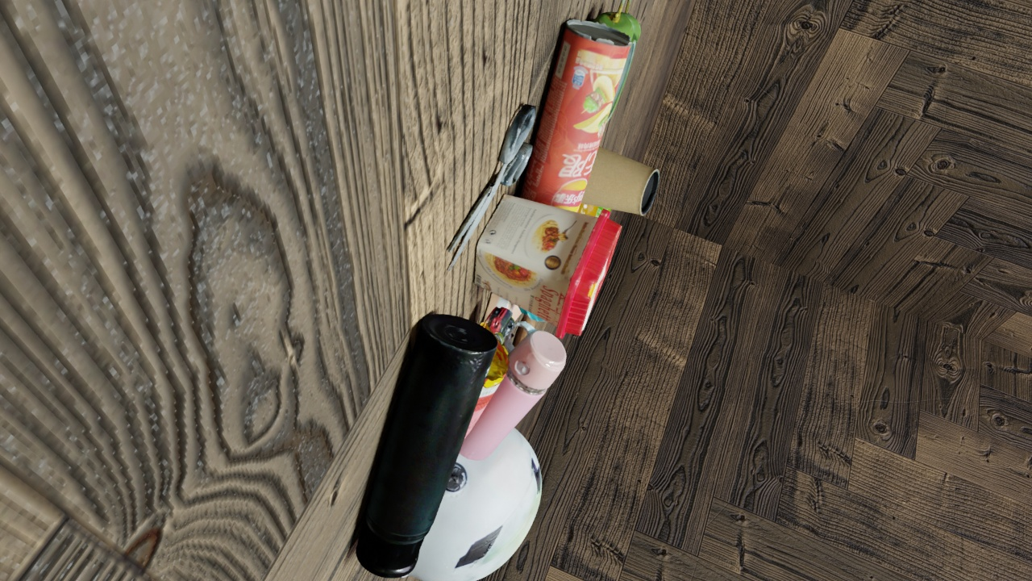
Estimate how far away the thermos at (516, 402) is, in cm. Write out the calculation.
Opposite edges: (555, 336), (464, 457)
True span parallel to the image plane ≈ 18.9 cm
Apparent span = √((555 - 464)² + (457 - 336)²) = 151 px
Focal length ≈ 740 px
Depth = focal length × true span / apparent span = 740 × 18.9 / 151 = 92.6 cm
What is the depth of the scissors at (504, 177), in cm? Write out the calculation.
Opposite edges: (533, 105), (449, 270)
True span parallel to the image plane ≈ 17.0 cm
Apparent span = √((533 - 449)² + (270 - 105)²) = 185 px
Depth = focal length × true span / apparent span = 740 × 17.0 / 185 = 68.0 cm
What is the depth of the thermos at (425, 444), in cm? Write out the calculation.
Opposite edges: (461, 316), (368, 572)
True span parallel to the image plane ≈ 24.6 cm
Apparent span = √((461 - 368)² + (572 - 316)²) = 272 px
Depth = focal length × true span / apparent span = 740 × 24.6 / 272 = 66.9 cm
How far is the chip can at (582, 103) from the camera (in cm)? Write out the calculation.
Opposite edges: (601, 24), (554, 206)
True span parallel to the image plane ≈ 19.9 cm
Apparent span = √((601 - 554)² + (206 - 24)²) = 188 px
Depth = focal length × true span / apparent span = 740 × 19.9 / 188 = 78.3 cm
